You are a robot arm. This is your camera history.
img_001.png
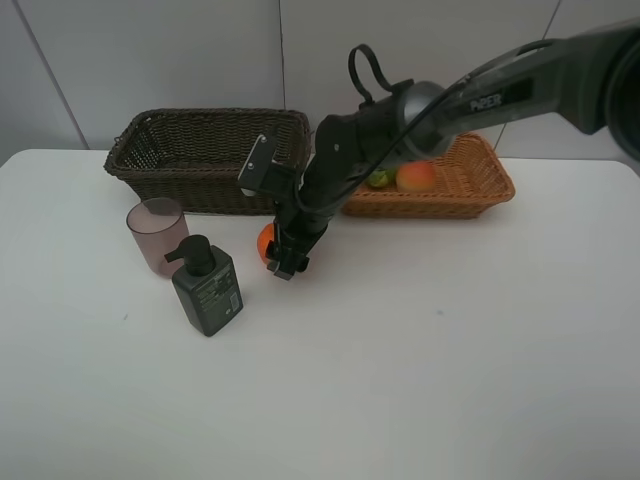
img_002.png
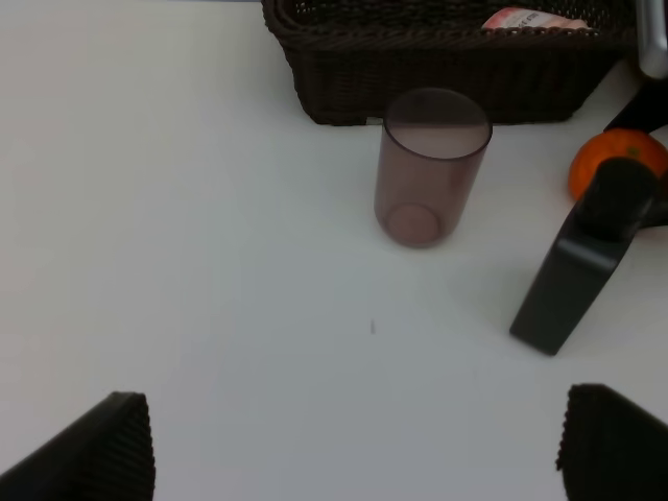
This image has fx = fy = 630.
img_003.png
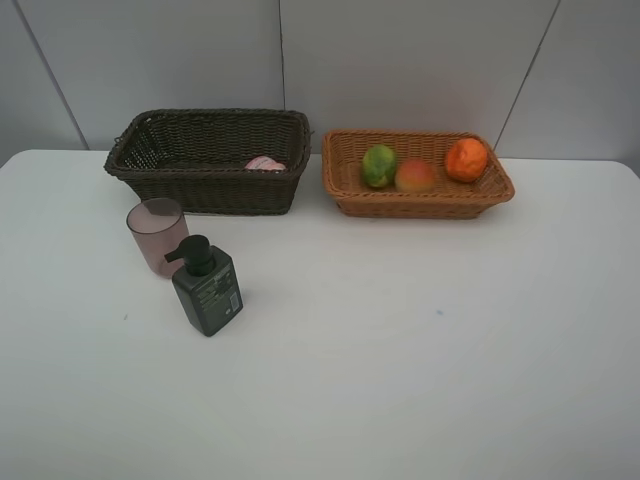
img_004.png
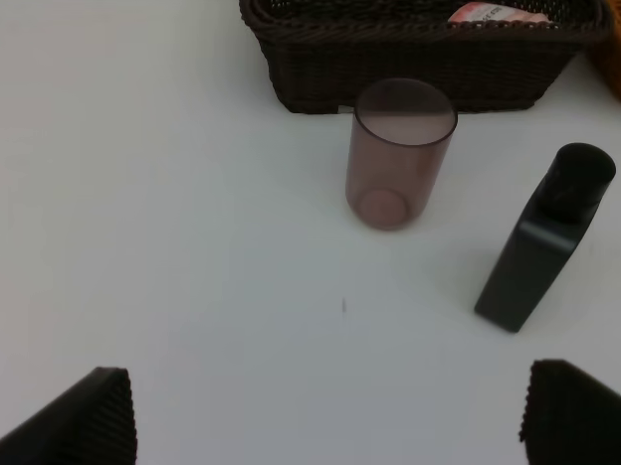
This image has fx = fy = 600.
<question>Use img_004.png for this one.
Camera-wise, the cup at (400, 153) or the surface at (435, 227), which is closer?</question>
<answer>Closer: the cup at (400, 153)</answer>
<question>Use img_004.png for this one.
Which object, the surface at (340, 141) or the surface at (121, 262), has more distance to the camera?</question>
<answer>The surface at (340, 141).</answer>
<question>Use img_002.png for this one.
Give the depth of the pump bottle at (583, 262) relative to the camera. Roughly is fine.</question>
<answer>I'd estimate 34 centimetres.</answer>
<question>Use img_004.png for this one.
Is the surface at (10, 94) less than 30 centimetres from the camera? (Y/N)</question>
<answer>N</answer>
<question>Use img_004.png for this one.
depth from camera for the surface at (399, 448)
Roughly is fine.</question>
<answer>About 36 centimetres from the camera.</answer>
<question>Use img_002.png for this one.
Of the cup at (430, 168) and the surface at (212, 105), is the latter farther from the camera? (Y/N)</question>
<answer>Y</answer>
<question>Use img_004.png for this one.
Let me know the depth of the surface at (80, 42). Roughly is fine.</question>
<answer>The depth is 57 centimetres.</answer>
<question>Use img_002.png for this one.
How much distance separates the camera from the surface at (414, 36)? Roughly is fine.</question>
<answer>It's roughly 44 centimetres from the lens.</answer>
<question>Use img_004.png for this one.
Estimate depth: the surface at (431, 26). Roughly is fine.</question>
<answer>About 44 centimetres.</answer>
